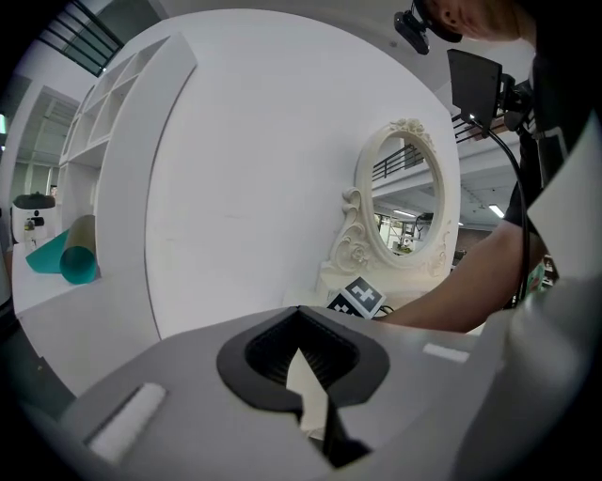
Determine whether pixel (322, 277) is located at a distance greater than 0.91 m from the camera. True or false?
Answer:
False.
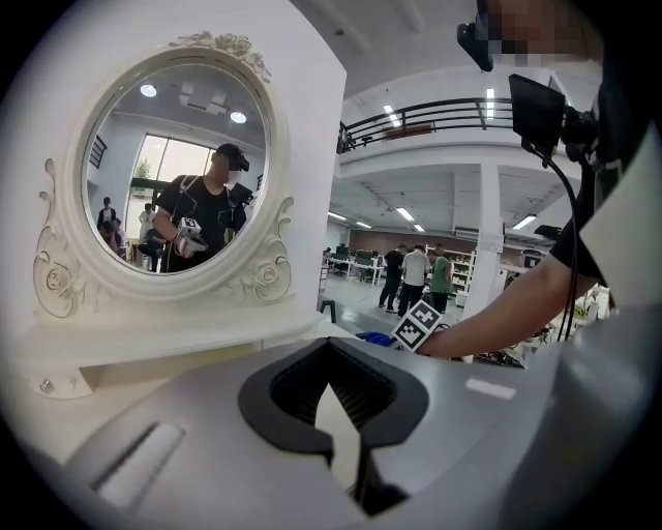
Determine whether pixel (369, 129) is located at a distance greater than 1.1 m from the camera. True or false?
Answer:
True.
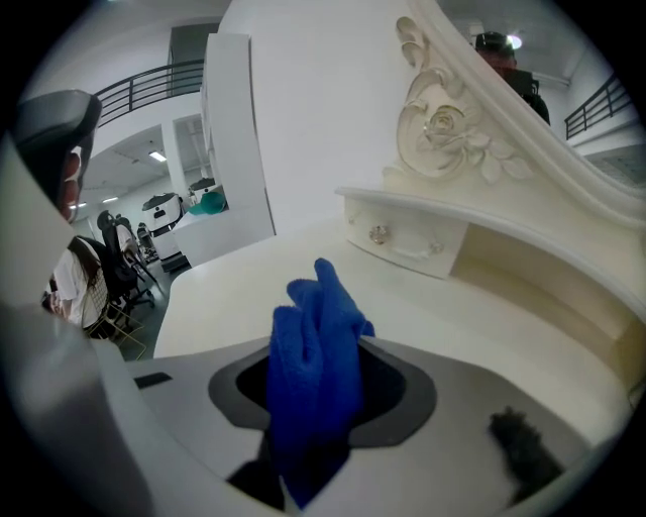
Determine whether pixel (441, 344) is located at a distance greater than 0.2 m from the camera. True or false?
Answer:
False.
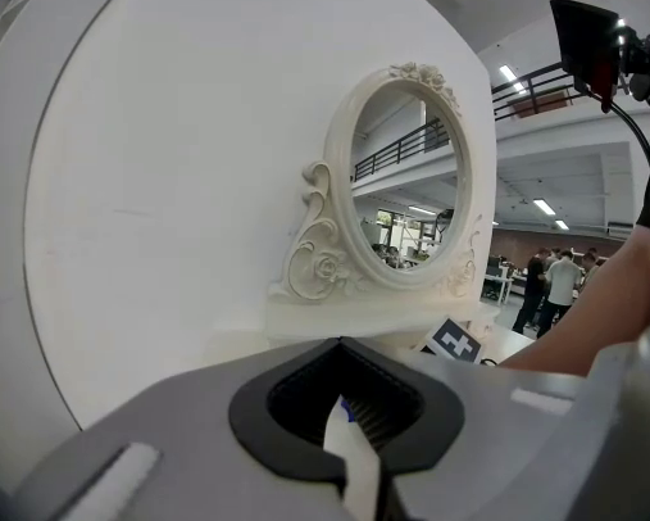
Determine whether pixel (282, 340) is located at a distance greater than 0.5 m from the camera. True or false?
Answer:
False.
